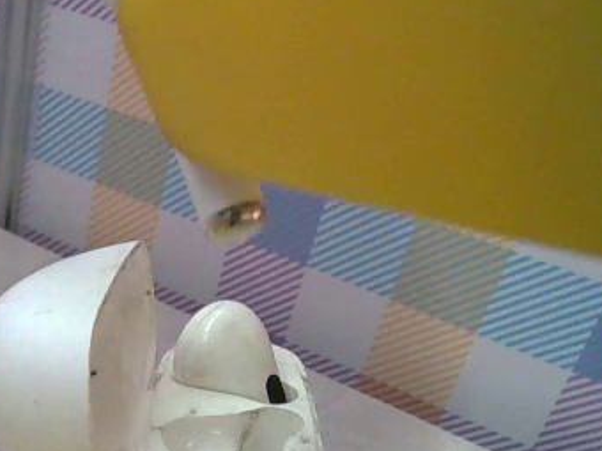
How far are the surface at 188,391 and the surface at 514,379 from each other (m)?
0.64 meters
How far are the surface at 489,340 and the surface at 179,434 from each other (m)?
0.63 meters
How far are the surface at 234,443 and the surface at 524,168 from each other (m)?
0.04 meters
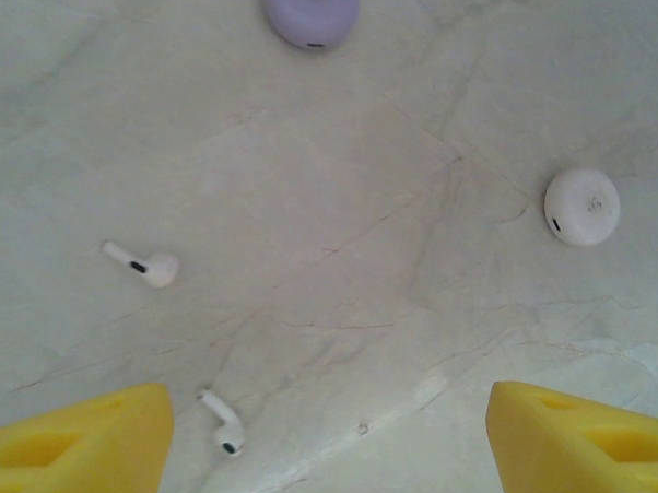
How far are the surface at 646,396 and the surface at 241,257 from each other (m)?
0.29 meters
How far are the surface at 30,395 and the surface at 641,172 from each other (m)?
0.39 meters
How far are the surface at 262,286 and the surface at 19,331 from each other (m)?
0.10 meters
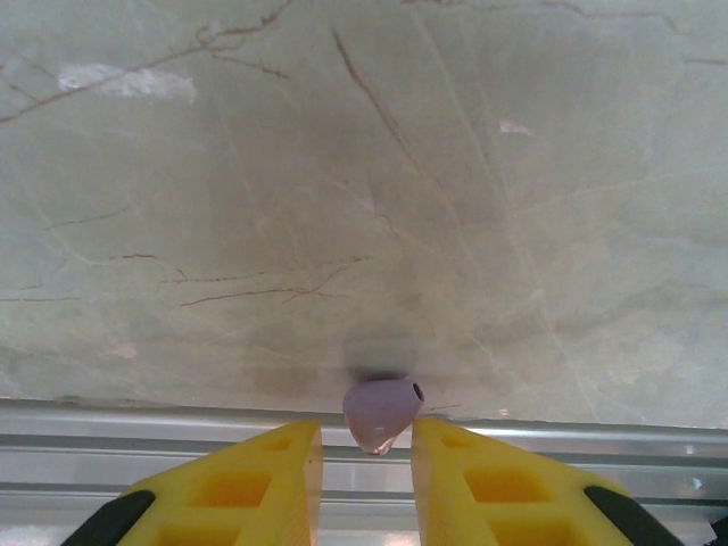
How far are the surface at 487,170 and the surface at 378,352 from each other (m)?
0.04 meters
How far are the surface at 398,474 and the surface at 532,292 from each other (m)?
0.08 meters
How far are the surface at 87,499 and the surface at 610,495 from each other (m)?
0.15 meters
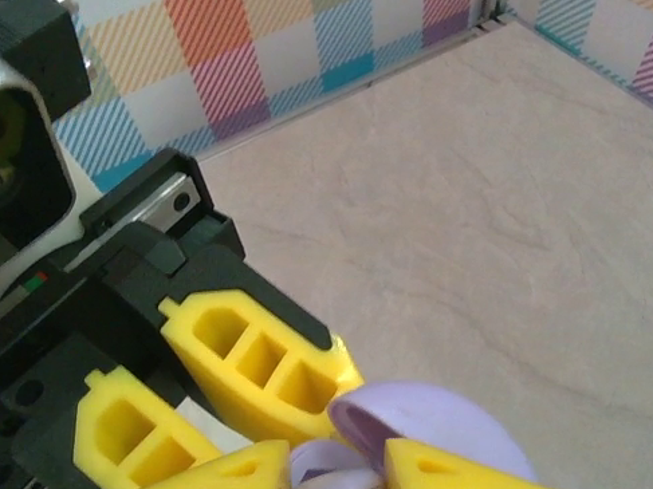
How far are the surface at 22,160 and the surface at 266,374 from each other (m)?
0.07 meters
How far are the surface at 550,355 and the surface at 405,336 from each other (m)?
0.13 meters
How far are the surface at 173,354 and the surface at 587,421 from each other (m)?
0.40 meters
